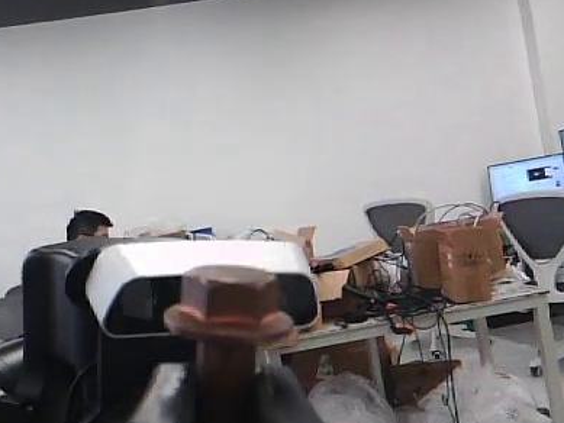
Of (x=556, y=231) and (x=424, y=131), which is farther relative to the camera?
(x=424, y=131)

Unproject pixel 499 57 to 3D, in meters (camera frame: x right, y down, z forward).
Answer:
(1.267, -0.904, 4.336)

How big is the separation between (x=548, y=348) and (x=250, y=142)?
203.9cm

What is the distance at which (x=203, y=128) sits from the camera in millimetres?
3845

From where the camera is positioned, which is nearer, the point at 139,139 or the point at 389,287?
the point at 389,287

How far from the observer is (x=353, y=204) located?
158.63 inches

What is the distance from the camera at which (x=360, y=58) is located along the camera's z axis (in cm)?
410.9

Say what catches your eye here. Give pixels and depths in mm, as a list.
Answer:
- white wall (332, 84): 4053 mm
- table (476, 310): 2299 mm

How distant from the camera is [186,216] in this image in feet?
12.413

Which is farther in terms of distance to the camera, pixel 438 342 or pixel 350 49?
pixel 350 49

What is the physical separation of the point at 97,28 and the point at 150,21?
0.927 feet

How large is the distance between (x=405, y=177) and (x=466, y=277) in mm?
1839

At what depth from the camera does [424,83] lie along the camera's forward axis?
419.1cm

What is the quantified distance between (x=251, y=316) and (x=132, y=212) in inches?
145.42

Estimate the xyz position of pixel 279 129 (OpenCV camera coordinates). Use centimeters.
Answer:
(-1.7, -45.4, 395.4)

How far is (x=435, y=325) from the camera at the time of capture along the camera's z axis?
229.7 centimetres

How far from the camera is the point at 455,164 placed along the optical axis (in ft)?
13.795

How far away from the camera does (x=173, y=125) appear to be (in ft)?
12.471
